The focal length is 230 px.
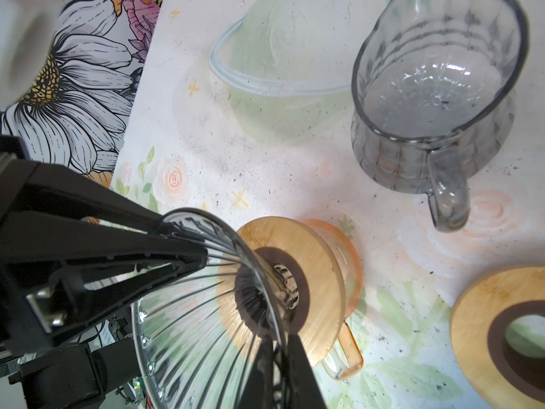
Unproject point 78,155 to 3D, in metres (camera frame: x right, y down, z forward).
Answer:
(-0.387, -0.091, 0.478)

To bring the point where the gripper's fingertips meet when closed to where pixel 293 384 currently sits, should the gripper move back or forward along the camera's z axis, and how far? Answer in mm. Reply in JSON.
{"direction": "back", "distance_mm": 28}

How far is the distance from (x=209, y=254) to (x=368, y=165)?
0.476ft

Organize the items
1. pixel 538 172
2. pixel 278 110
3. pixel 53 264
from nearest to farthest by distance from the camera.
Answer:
1. pixel 53 264
2. pixel 538 172
3. pixel 278 110

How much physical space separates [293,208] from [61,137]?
1.548 feet

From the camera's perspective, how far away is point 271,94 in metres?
0.286

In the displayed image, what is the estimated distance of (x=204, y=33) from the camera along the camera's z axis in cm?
35.6

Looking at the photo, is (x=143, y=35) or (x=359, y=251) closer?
(x=359, y=251)

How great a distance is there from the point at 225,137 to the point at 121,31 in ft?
1.062

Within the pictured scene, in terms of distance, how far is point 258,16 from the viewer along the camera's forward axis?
30.5 centimetres

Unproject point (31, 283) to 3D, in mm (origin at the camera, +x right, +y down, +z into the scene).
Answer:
(-87, 27, 84)

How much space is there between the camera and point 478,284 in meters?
0.153

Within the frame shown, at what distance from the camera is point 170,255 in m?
0.119

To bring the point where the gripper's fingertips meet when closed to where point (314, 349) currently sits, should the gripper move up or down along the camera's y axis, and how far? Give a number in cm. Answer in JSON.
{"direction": "down", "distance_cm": 2.8}

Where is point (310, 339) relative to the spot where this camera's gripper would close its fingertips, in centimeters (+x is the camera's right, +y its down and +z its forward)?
(2.2, 2.3, 4.6)

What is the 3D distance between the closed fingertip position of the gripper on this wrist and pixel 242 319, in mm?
61

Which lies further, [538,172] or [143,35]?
[143,35]

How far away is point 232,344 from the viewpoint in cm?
14.3

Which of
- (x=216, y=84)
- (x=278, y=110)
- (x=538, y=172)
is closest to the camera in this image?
(x=538, y=172)

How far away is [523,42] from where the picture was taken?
0.331ft

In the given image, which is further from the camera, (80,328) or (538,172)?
(538,172)

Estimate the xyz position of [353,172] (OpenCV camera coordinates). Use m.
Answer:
(0.081, -0.029, 0.229)

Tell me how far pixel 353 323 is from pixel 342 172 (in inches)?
5.60

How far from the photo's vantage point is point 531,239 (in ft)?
0.521

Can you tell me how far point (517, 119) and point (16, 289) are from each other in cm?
29.9

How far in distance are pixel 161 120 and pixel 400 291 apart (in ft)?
1.374

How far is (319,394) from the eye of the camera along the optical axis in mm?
60
